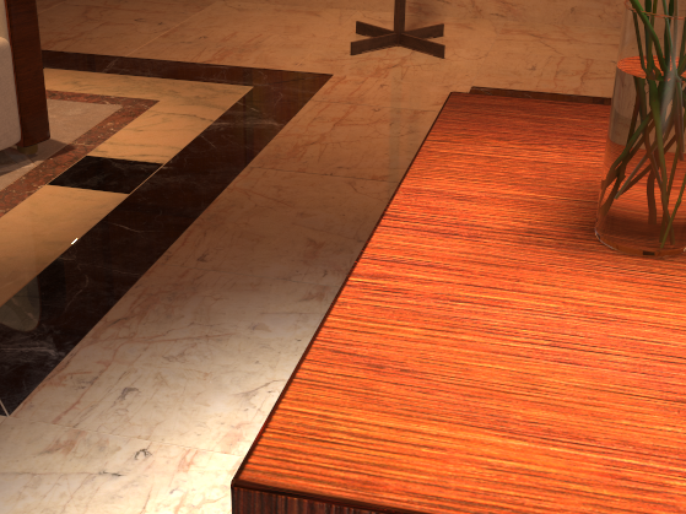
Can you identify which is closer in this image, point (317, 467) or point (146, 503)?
point (317, 467)

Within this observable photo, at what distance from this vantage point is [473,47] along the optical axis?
170 inches

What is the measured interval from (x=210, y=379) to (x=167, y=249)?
23.7 inches

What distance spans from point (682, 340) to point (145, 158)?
7.29ft

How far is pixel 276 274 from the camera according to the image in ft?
8.05

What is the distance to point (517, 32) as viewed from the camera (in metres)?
4.55

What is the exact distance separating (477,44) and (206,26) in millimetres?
1134

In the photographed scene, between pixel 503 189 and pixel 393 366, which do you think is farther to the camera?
pixel 503 189

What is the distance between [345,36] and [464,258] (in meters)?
3.28

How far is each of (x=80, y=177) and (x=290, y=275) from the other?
839 mm

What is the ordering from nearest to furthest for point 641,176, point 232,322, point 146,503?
1. point 641,176
2. point 146,503
3. point 232,322

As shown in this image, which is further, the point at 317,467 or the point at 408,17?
the point at 408,17

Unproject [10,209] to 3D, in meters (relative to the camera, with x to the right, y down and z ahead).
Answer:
(-0.85, -0.12, 2.76)

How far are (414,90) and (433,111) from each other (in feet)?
0.78

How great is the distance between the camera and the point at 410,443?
0.95m

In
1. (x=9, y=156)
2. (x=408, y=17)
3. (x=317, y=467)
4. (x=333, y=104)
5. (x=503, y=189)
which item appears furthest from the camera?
(x=408, y=17)

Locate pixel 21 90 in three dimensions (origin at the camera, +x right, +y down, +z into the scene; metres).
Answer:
(-0.89, -0.46, 3.00)

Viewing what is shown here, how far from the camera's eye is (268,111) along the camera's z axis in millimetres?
3536

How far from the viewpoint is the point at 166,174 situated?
9.85 feet

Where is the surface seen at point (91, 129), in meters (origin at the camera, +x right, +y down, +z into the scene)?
(-0.77, -0.39, 3.34)

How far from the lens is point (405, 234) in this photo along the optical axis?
1.35 metres

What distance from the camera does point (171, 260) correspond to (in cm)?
251

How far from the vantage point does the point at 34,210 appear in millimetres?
2761
